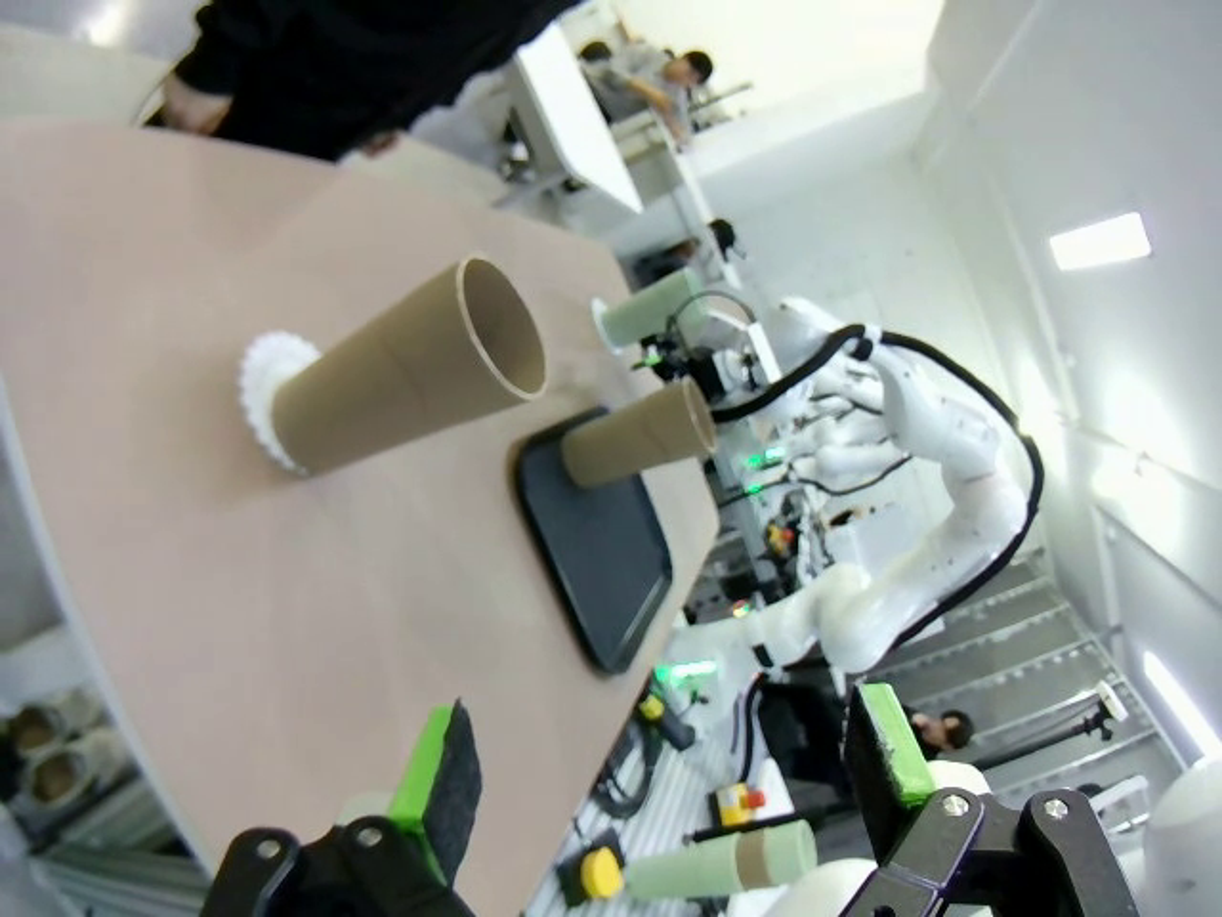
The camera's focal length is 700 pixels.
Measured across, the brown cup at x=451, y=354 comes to 7 centimetres.
